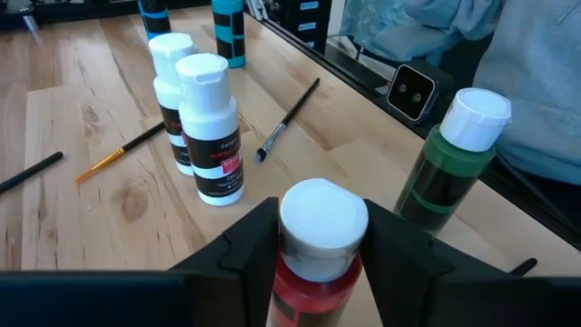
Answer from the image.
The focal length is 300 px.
Operator: If we keep only the pixel columns to the right of the small red paint bottle located at (x=323, y=212)'s center, is the white cap located at (x=478, y=114)'s center kept?
Robot: yes
Operator: If the gripper is at the image centre, which way, left or right, must it move in the image to reach the green bottle located at (x=457, y=153)?
Robot: right
Operator: Would the white cap located at (x=478, y=114) get closer to the centre if the camera's view shifted left?
Robot: no
Operator: If I stand where the camera is, which way do I move my hand to go from the small red paint bottle located at (x=323, y=212) to the green bottle located at (x=457, y=153), right or left?
Robot: right
Operator: Judging sizes from this photo as if everything were the same distance away, would you underestimate or overestimate the size of the small red paint bottle located at (x=323, y=212) relative to the white cap located at (x=478, y=114)?
Robot: overestimate
Operator: Suppose you tipped the photo onto its side so its top edge faced right. Which of the small red paint bottle located at (x=323, y=212) or the white cap located at (x=478, y=114) would sit nearer the right edge?
Robot: the white cap
